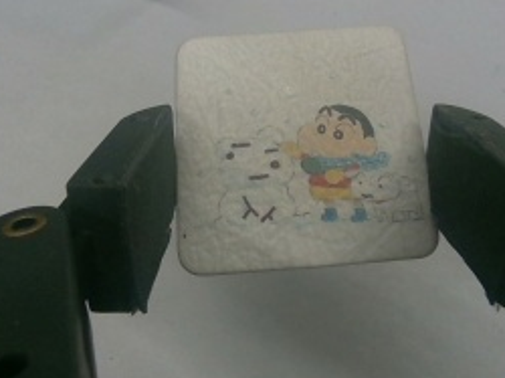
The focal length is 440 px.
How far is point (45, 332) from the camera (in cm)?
4.8
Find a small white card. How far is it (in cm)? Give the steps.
Location: (301, 148)
Edge pixels: (178, 157), (420, 142)
Apparent size = √((420 - 178)² + (157 - 142)²) = 242 px
Real size ≈ 5.0 cm
Depth = focal length · real size / apparent size = 440 · 5.0 / 242 = 9.1 cm
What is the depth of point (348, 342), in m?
0.138
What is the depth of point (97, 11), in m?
0.218
